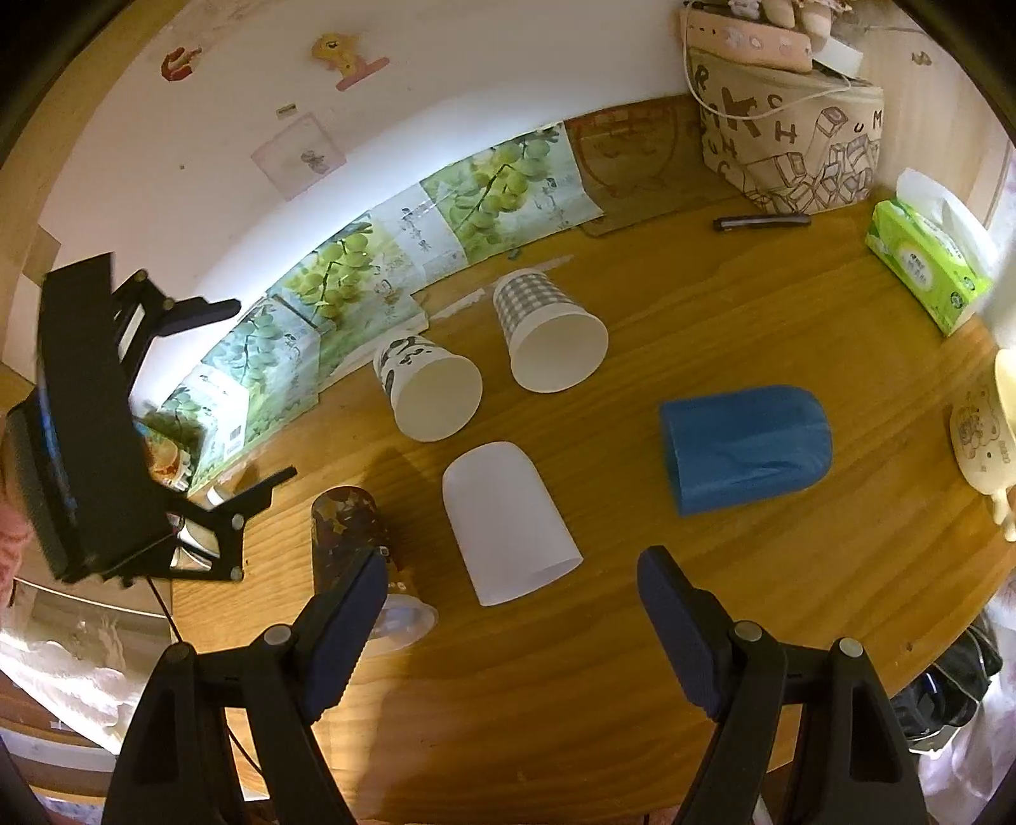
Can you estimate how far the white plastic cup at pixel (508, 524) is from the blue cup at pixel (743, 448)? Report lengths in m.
Somewhere around 0.137 m.

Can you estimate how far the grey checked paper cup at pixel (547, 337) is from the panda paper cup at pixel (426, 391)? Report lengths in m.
Somewhere around 0.095 m.

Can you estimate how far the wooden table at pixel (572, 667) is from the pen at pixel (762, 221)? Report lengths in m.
Somewhere around 0.423 m.

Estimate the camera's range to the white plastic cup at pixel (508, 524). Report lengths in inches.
About 8.7 in.

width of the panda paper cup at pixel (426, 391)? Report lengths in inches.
The panda paper cup at pixel (426, 391): about 2.7 in.

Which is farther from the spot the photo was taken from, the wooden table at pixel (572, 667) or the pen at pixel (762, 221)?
It would be the pen.

